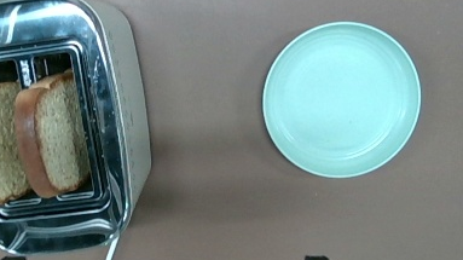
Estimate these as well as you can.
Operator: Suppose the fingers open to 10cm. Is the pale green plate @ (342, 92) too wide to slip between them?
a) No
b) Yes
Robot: b
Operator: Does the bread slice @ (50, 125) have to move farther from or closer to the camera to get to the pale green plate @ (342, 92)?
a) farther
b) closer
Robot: a
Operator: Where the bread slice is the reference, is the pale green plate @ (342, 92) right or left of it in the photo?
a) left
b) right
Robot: b
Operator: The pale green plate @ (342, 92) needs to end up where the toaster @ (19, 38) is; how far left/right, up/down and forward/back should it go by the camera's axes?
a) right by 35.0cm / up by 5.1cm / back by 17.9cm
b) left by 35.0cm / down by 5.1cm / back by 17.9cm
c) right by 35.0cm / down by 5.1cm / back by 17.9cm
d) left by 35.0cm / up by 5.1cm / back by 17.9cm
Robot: d
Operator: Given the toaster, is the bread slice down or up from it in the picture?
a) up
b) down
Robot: b
